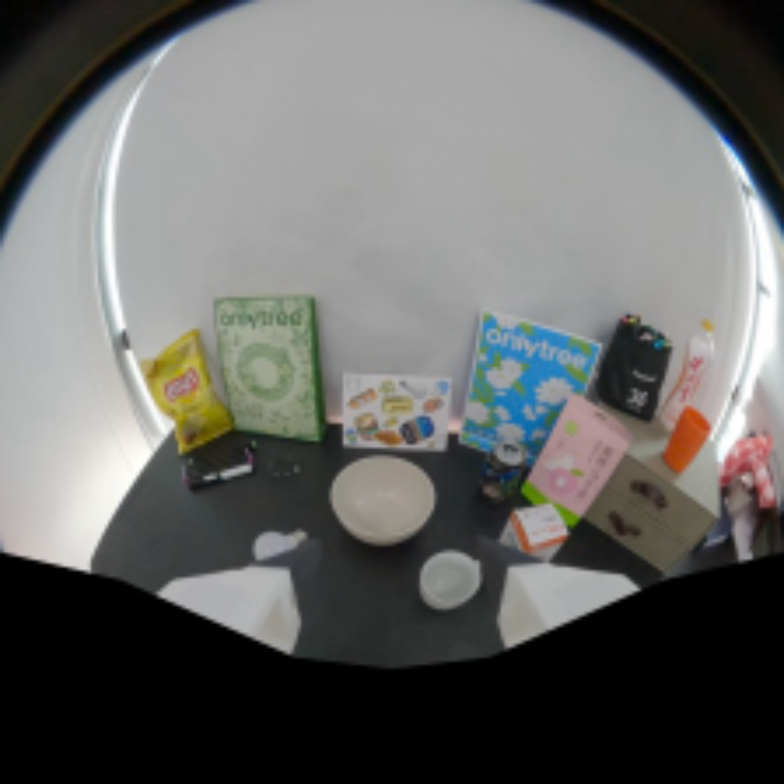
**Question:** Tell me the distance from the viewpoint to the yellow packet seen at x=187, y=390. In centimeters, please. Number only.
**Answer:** 51.5

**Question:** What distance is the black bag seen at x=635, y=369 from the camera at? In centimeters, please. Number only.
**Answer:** 39.9

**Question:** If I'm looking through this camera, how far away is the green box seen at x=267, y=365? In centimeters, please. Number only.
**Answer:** 53.5

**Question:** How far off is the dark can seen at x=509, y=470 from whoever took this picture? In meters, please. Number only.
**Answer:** 0.441

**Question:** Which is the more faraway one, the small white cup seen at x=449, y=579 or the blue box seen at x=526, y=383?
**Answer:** blue box

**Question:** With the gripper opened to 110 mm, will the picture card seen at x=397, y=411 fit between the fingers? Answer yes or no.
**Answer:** no

